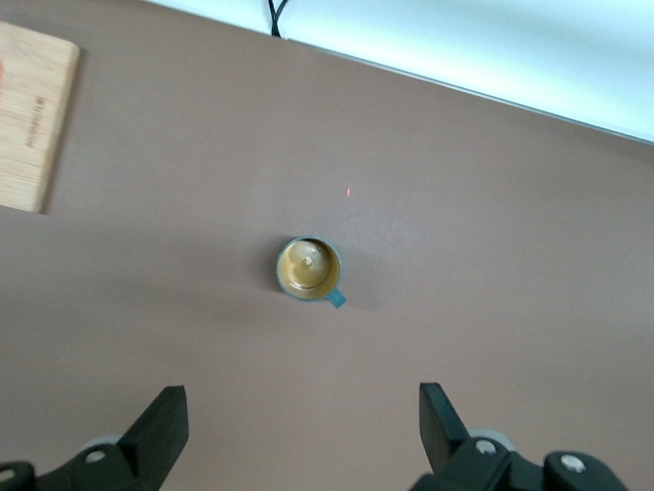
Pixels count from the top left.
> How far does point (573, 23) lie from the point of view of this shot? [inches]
20.4 inches
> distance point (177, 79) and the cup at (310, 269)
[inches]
13.1 inches
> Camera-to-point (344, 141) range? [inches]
23.1 inches
